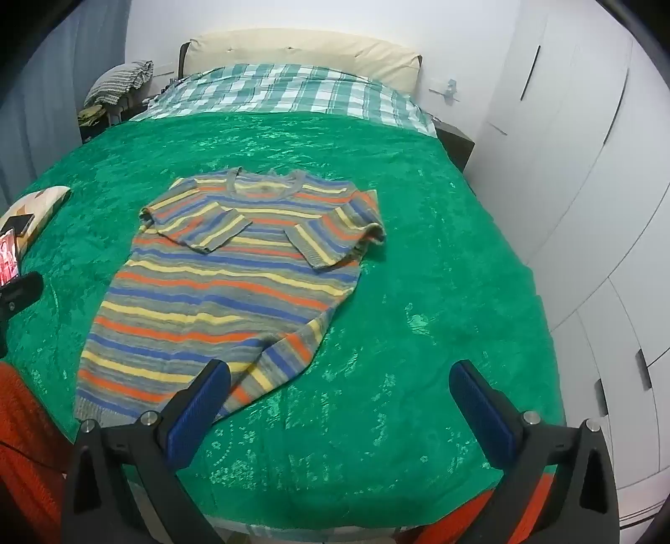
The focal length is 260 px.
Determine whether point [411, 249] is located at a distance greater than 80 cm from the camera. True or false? false
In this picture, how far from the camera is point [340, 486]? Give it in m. The depth is 0.194 m.
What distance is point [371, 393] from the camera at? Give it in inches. Point [371, 393] sits about 10.3 in away.
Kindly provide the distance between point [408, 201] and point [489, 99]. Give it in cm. roughly 177.0 cm
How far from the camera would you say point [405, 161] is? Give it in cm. Maybe 66.6 cm.
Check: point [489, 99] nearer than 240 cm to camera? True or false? true
